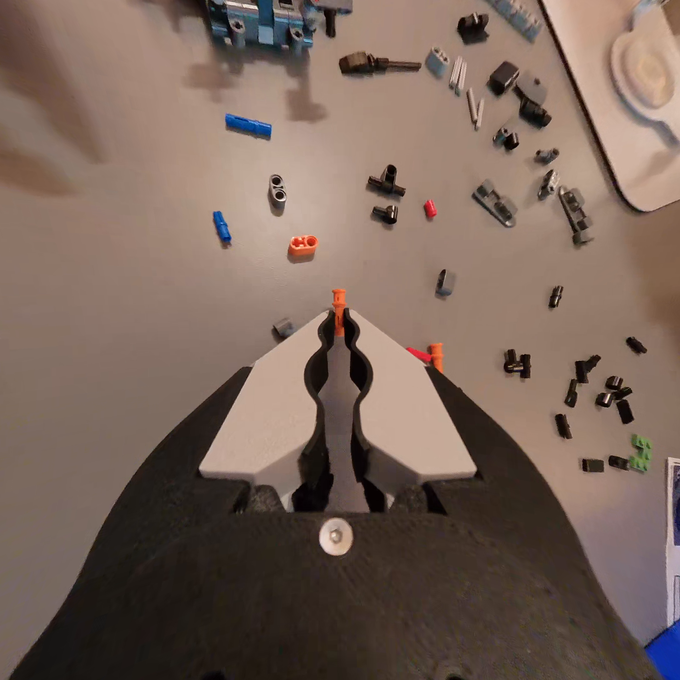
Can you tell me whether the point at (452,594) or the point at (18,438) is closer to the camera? The point at (452,594)
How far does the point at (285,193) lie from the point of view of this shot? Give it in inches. Approximately 5.9 inches
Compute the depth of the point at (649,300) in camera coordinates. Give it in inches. Approximately 9.2 inches
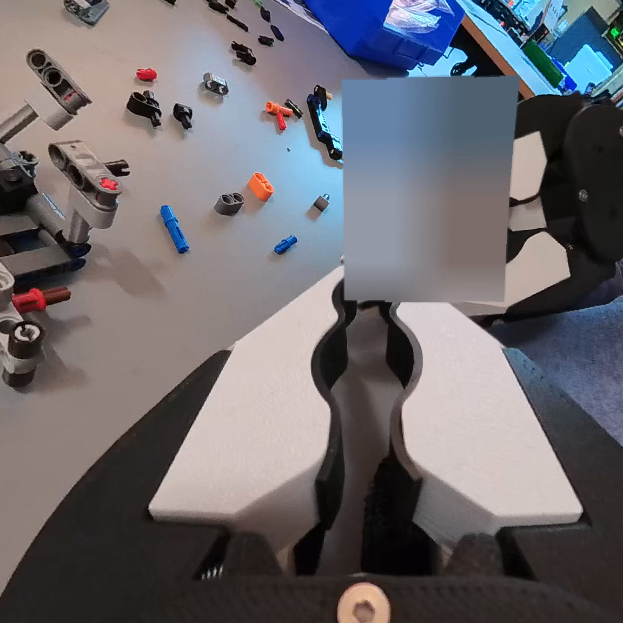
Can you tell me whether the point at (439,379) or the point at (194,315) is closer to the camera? The point at (439,379)
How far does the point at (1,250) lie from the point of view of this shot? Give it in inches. Approximately 6.1 inches
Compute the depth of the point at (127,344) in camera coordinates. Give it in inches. Approximately 6.7 inches
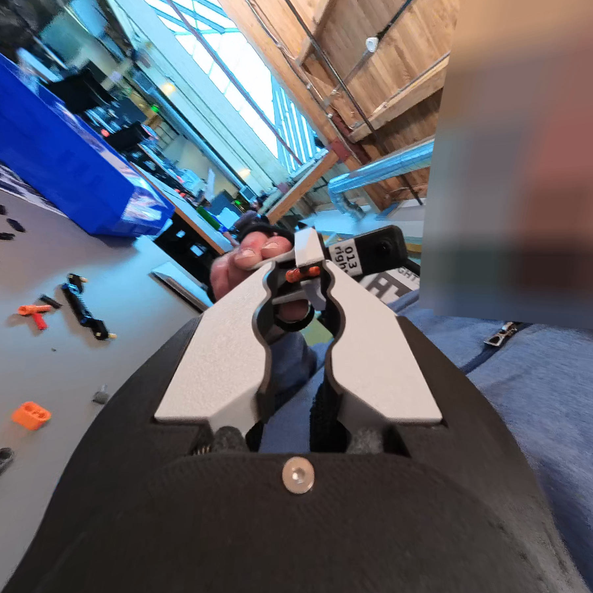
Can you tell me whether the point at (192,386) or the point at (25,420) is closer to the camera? The point at (192,386)
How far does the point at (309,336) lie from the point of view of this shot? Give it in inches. Approximately 42.9 inches
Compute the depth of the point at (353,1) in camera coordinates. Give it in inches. Approximately 106.0 inches
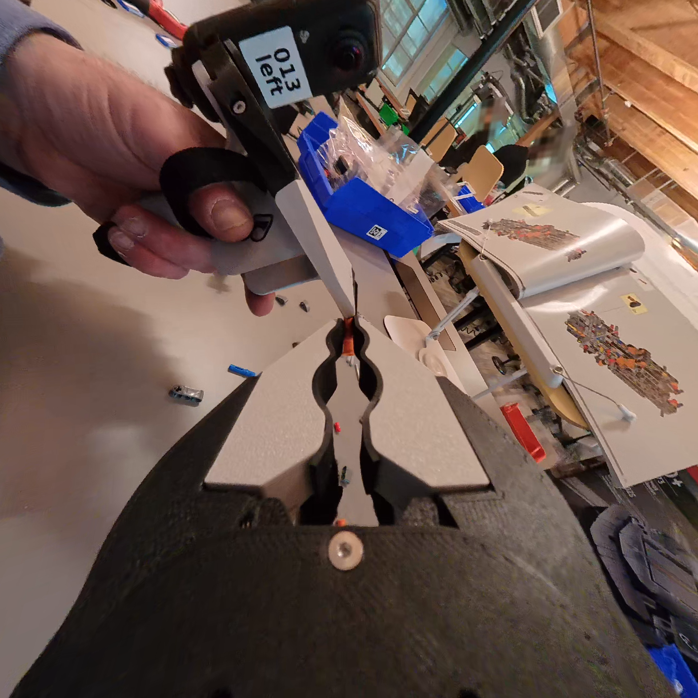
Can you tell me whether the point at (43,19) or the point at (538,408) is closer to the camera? The point at (43,19)
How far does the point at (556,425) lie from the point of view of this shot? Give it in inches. Approximately 142.4 inches
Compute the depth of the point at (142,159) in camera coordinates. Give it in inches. Approximately 5.5 inches
